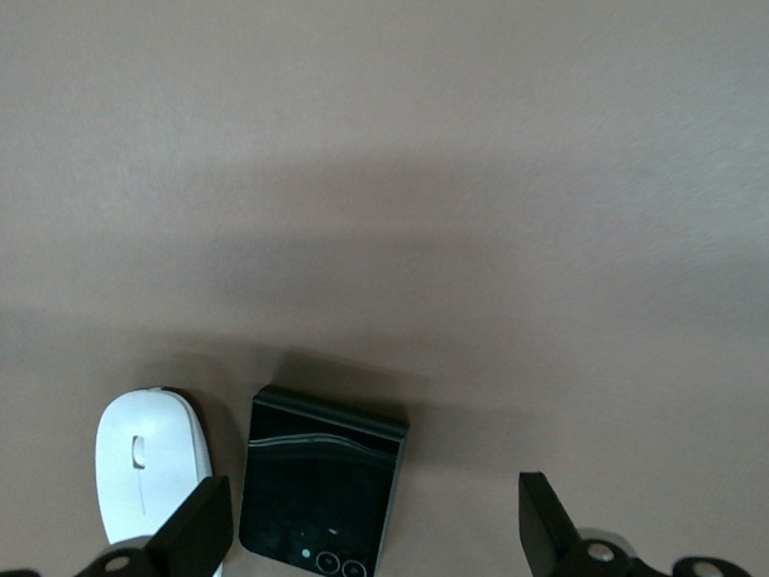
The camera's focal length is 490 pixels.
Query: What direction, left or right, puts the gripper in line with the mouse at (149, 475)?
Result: Left
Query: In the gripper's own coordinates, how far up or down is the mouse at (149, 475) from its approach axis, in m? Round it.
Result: Down: 0.03m
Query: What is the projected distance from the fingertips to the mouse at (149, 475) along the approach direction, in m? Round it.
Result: About 0.06m
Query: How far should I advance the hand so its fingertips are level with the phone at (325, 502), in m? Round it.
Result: About 0.05m
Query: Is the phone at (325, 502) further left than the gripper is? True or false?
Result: True
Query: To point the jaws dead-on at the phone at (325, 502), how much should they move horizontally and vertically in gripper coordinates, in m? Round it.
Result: Left: 0.03m, down: 0.04m
